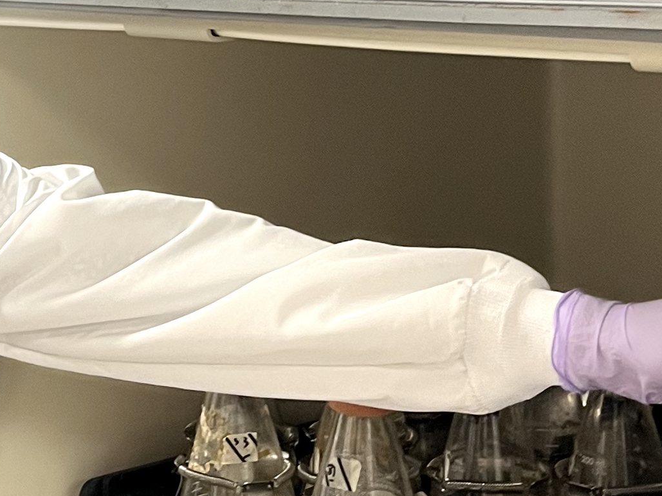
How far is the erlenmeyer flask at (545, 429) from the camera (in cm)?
147.2
